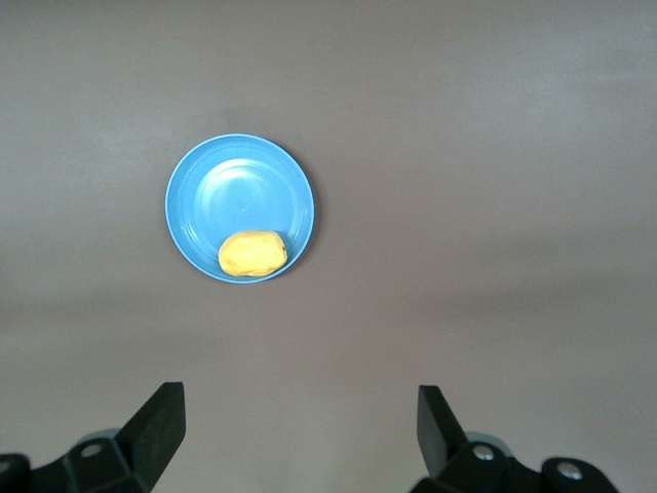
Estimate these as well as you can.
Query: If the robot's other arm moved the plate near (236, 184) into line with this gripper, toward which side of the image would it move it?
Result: Right.
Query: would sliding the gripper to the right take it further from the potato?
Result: Yes.
